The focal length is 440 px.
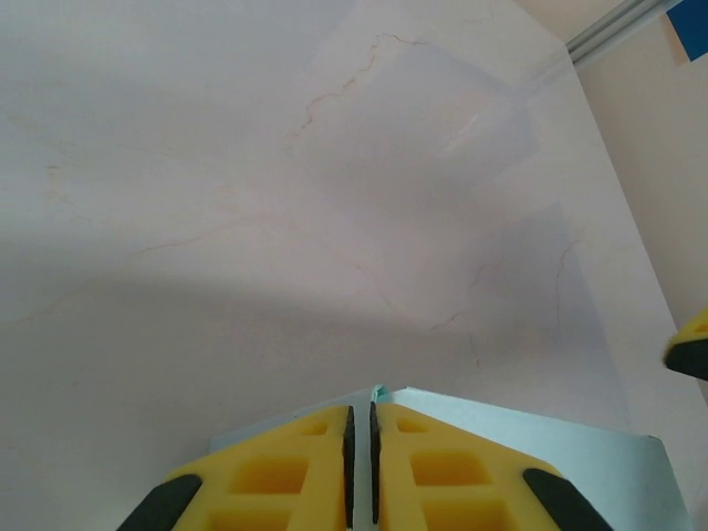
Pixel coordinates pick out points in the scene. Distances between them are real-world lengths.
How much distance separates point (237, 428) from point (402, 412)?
4.40 inches

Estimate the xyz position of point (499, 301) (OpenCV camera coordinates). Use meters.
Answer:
(0.108, 0.027, 0.325)

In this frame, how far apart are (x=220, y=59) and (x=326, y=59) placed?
86 millimetres

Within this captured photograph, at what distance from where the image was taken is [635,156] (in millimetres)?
692

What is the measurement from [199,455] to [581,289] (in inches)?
15.18

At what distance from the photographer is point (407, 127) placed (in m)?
0.330

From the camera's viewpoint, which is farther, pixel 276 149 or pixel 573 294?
pixel 573 294

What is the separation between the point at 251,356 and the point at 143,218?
0.074m

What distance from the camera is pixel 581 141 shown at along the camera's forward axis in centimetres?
59.0

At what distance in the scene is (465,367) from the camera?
0.274 m

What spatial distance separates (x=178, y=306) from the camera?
0.177m

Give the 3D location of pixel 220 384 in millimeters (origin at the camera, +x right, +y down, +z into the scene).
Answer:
(-54, 49, 176)

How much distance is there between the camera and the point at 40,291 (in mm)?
149

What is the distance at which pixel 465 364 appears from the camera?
0.275m

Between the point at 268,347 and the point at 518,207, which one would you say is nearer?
the point at 268,347

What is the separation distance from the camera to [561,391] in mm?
335

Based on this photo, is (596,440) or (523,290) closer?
(596,440)
